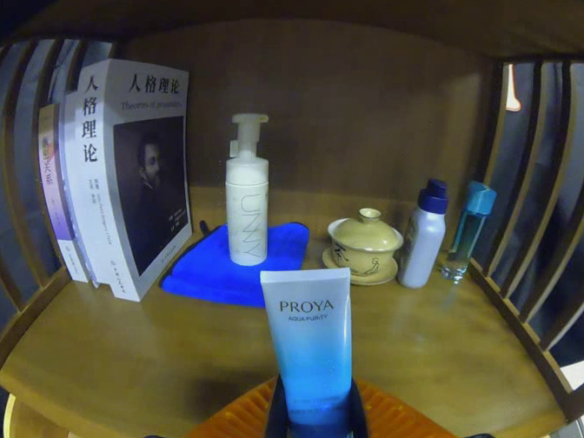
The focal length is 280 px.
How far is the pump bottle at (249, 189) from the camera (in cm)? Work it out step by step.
Actual span ≈ 4.1 cm
Edges: (225, 189), (268, 189)
Span in pixels = 268 - 225 = 43 px
Depth = focal length * actual span / span in pixels = 280 * 4.1 / 43 = 26.7 cm
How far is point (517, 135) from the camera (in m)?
0.259
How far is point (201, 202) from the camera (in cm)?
36.0
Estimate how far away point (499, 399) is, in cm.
17.6
